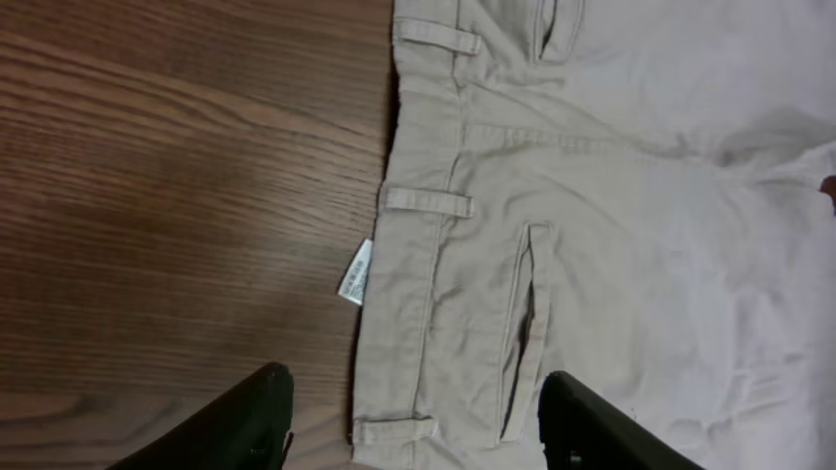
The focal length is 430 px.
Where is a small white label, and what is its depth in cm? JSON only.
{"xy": [355, 269], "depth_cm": 25.1}
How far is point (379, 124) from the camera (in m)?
0.253
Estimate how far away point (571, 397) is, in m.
0.078
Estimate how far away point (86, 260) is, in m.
0.205
